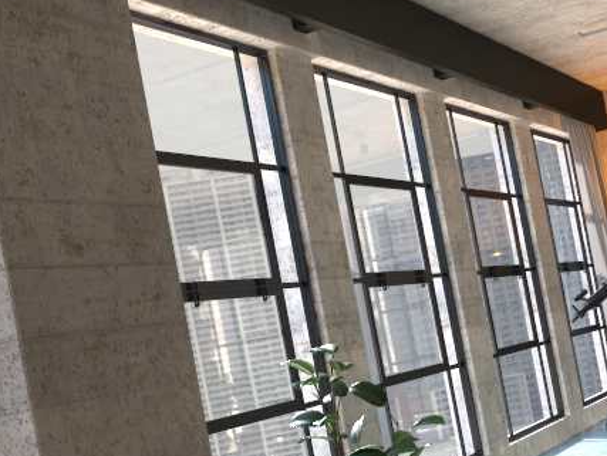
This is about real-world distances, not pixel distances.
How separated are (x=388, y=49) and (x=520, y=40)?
2.73m

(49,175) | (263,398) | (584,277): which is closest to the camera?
(49,175)

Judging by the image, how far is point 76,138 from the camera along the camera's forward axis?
3931 millimetres

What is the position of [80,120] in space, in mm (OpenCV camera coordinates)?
(-702, -338, 3975)

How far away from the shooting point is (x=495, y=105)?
10.2 meters

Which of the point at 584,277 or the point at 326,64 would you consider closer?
the point at 326,64

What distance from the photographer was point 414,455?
5092 mm

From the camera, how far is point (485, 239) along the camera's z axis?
9699 millimetres

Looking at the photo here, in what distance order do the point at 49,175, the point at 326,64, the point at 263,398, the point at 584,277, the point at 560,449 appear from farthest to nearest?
the point at 584,277, the point at 560,449, the point at 326,64, the point at 263,398, the point at 49,175

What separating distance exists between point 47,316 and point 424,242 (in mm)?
5095

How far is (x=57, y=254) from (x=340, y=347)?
323cm

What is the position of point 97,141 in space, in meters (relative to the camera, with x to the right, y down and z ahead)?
(-0.66, -0.28, 4.04)

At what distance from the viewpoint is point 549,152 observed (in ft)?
39.5

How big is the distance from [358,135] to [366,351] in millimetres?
1474

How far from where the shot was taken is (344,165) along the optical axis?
24.7 ft

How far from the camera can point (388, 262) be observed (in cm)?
783

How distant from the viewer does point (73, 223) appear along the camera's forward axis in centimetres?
381

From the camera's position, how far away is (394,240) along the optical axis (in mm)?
7995

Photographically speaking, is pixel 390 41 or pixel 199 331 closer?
pixel 199 331

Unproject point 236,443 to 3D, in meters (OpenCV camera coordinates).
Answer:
(-0.30, 0.99, 5.69)

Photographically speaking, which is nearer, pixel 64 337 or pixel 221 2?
pixel 64 337

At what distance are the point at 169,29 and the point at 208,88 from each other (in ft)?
1.25

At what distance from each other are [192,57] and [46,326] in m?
2.76
